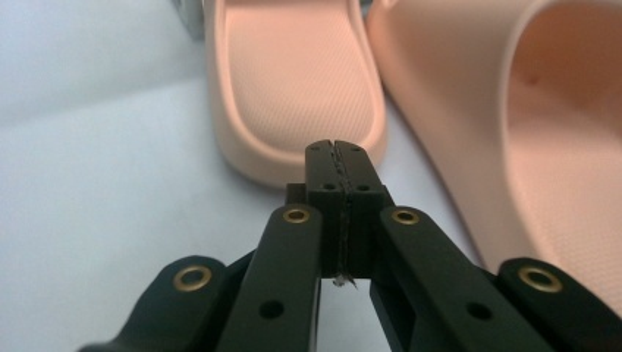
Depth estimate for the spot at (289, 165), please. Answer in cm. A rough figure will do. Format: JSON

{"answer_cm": 13}

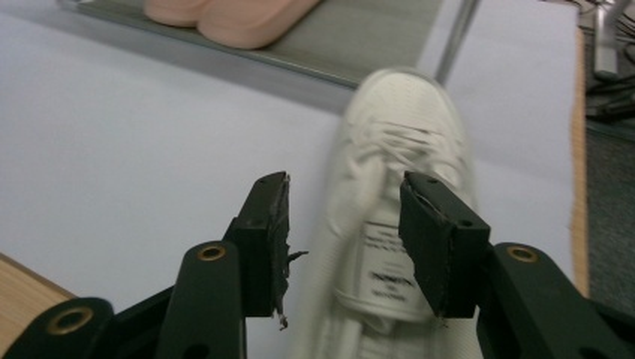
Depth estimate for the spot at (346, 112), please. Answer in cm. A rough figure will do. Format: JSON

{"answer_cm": 24}

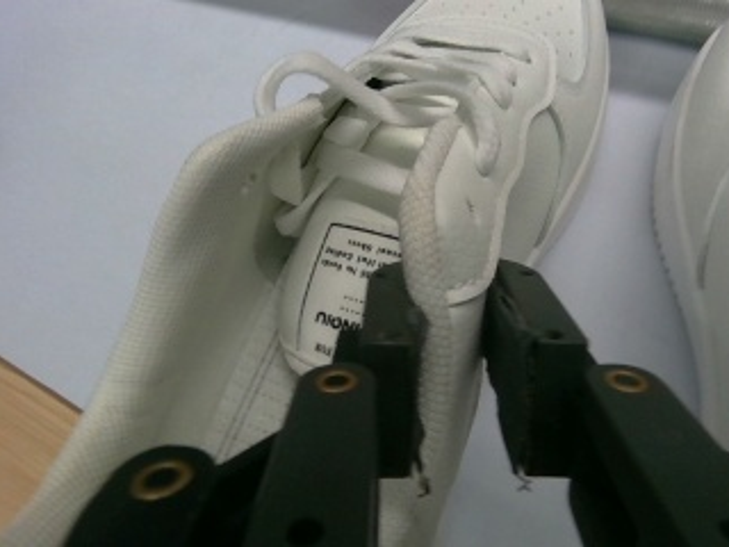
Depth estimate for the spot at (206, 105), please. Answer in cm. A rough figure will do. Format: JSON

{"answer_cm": 27}

